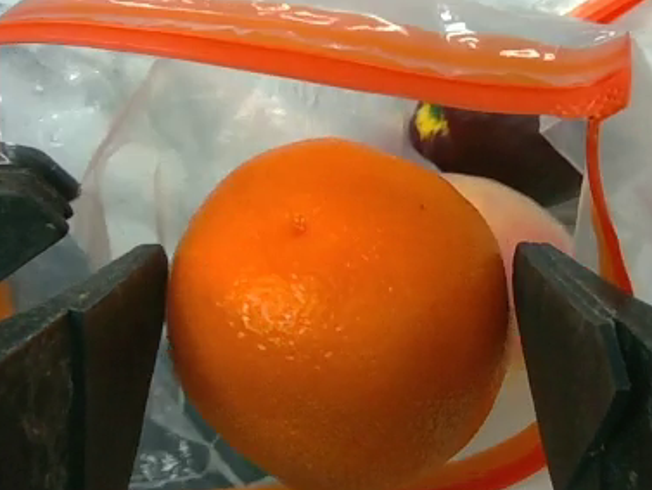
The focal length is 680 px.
- end effector to the dark purple fruit at (x=481, y=137) axial: 95 mm
- lateral move to align with the dark purple fruit at (x=481, y=137): right by 50 mm
